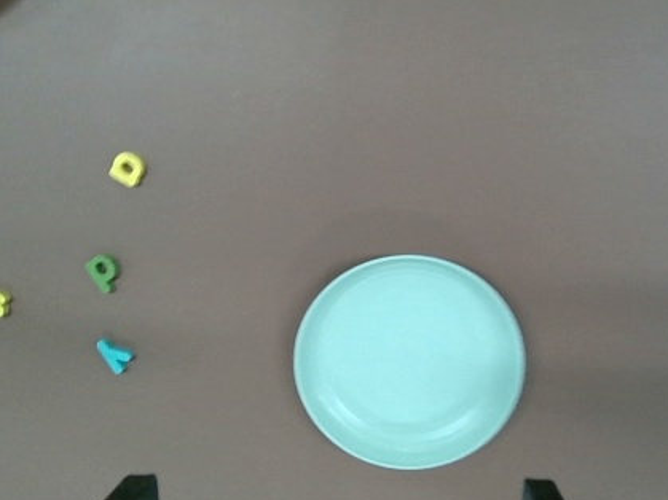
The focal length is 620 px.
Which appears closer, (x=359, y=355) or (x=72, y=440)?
(x=359, y=355)

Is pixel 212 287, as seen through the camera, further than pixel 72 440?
No

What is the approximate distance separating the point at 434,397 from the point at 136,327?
0.282 m

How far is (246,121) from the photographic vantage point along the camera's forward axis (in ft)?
1.753

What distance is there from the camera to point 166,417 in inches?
23.53

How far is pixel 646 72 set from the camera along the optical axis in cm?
48.4

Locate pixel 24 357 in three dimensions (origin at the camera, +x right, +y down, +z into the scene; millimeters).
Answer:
(-291, 102, 604)

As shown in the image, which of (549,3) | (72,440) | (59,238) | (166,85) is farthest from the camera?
(72,440)

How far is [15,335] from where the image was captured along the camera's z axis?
23.65 inches

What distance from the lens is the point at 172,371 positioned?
23.14 inches

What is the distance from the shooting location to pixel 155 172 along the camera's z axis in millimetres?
553

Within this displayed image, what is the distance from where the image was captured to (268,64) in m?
0.523

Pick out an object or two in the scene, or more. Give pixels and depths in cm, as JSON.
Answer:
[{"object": "green plate", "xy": [410, 362], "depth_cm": 55.1}]

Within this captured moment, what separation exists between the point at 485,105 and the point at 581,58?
0.085 metres

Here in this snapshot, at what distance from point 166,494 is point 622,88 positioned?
561 mm

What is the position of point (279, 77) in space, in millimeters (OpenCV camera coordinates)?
(-44, -144, 524)

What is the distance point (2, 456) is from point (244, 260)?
0.323 m

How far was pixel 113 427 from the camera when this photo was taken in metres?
0.606
